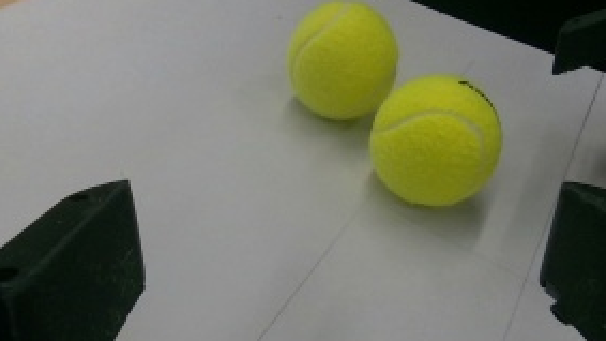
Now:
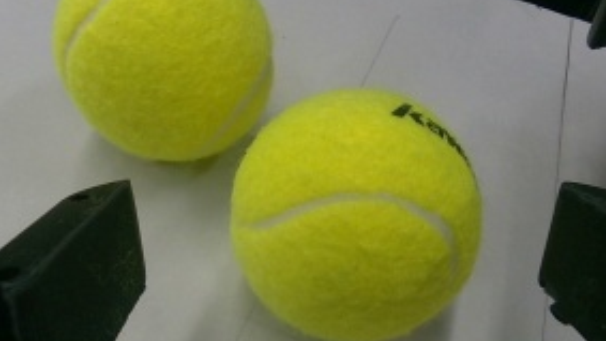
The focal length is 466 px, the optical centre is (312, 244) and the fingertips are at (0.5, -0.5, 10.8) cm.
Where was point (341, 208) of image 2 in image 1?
[430, 116]
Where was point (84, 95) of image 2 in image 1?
[304, 72]
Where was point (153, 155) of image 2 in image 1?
[327, 110]
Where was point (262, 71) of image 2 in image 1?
[392, 71]
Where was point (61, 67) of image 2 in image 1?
[291, 61]
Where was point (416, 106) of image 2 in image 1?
[471, 82]
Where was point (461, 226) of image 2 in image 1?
[487, 134]
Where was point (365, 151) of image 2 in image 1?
[444, 94]
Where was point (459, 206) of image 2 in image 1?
[486, 124]
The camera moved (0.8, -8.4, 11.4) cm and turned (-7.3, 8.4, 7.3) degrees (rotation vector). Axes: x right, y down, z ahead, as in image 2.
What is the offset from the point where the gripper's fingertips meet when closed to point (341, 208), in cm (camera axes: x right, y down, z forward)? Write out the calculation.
Same point in image 1: (430, 116)
Lens distortion: small
Corrected for the turn = (430, 116) rotated by (7.3, -8.4, -7.3) degrees = (342, 43)
Parallax in y = 43 - 208 = -165 px
Pixels from centre = 43 - 244 = -201 px
Depth = (focal length · move down - pixels from centre · move ahead) / parallax = (466 · (-8.4) - (-201) · 11.4) / (-165) = (-3914.4 - (-2291.4)) / (-165) = -1623 / (-165) = 9.8 cm
Right of the camera = (x - centre x) · depth / focal length = (341 - 312) · 9.8 / 466 = 0.6 cm
Down from the camera = (y - centre y) · depth / focal length = (208 - 244) · 9.8 / 466 = -0.8 cm
From the fingertips = (right, down, depth) - fingertips = (0.6, -0.8, 9.8) - (0.5, -0.5, 10.8) = (0.1, -0.3, -1.0) cm
Between the fingers? yes
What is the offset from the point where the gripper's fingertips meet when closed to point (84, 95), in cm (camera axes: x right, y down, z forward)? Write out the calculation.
Same point in image 1: (304, 72)
Lens distortion: small
Corrected for the turn = (304, 72) rotated by (7.3, -8.4, -7.3) degrees = (205, 4)
Parallax in x = 205 - 84 = 121 px
Pixels from centre = 205 - 312 = -107 px
Depth = (focal length · move right - pixels from centre · move ahead) / parallax = (466 · 0.8 - (-107) · 11.4) / 121 = (372.8 - (-1219.8)) / 121 = 1592.6 / 121 = 13.2 cm
Right of the camera = (x - centre x) · depth / focal length = (84 - 312) · 13.2 / 466 = -6.5 cm
Down from the camera = (y - centre y) · depth / focal length = (95 - 244) · 13.2 / 466 = -4.2 cm
From the fingertips = (right, down, depth) - fingertips = (-6.5, -4.2, 13.2) - (0.5, -0.5, 10.8) = (-7.0, -3.7, 2.4) cm
Between the fingers? no
